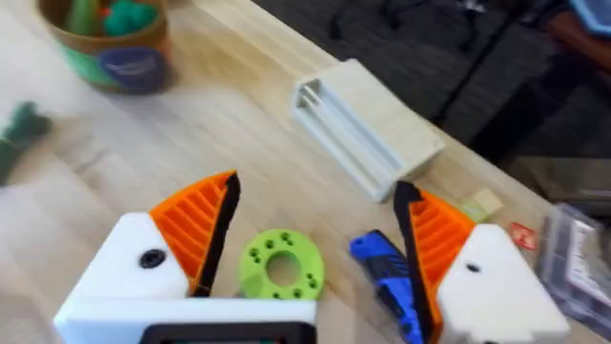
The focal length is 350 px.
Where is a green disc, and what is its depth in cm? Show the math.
Location: (279, 242)
Opposite edges: (240, 263), (323, 263)
Span in the image = 323 - 240 = 83 px
Physical span ~ 8.6 cm
Distance from the camera = focal length * physical span / span in the image = 350 * 8.6 / 83 = 36.3 cm
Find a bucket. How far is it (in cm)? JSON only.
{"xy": [119, 62], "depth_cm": 40.5}
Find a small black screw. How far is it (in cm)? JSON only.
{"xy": [154, 257], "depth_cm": 12.9}
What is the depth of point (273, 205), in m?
0.42
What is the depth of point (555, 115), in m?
2.01
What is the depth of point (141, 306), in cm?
10.6
